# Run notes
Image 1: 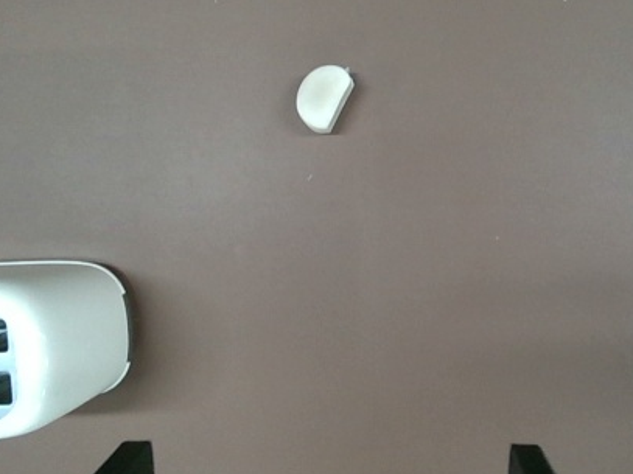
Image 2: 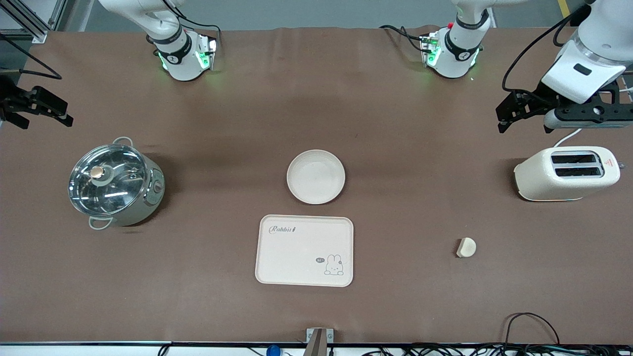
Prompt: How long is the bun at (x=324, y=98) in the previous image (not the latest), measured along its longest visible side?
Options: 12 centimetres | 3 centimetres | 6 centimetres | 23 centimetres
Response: 6 centimetres

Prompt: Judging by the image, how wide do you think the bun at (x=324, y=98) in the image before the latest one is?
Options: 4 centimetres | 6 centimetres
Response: 4 centimetres

